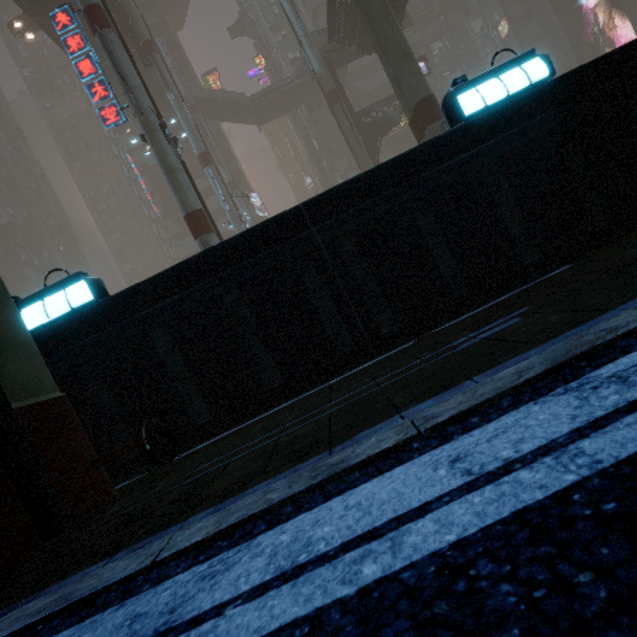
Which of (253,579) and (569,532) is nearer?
(569,532)

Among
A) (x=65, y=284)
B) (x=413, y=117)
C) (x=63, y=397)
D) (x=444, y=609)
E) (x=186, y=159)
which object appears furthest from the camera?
(x=186, y=159)

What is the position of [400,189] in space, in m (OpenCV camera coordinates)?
(0.94, -1.45, 5.16)

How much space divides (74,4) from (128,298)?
129 feet

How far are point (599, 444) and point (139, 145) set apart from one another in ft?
219

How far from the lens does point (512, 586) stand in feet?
2.66

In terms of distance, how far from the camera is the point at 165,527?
2.44 meters

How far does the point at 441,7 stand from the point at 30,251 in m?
61.9

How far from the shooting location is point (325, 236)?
5.18 metres

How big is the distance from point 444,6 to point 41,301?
70654 millimetres

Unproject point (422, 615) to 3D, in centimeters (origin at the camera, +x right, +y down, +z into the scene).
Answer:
(20, 58, 86)

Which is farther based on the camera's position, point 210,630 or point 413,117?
point 413,117

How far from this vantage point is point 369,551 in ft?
3.87

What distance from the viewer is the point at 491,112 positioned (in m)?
5.29

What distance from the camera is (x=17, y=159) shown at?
2704 inches

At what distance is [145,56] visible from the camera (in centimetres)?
3544

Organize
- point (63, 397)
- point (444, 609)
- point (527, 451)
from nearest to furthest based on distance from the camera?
point (444, 609), point (527, 451), point (63, 397)

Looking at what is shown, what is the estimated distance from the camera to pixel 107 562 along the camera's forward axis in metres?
2.31

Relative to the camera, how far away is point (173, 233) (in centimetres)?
5908

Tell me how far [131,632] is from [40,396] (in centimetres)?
349

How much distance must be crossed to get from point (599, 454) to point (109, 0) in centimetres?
4554

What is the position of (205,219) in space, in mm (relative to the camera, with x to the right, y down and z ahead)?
(-4541, -3964, 18759)

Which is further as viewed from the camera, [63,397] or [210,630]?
[63,397]
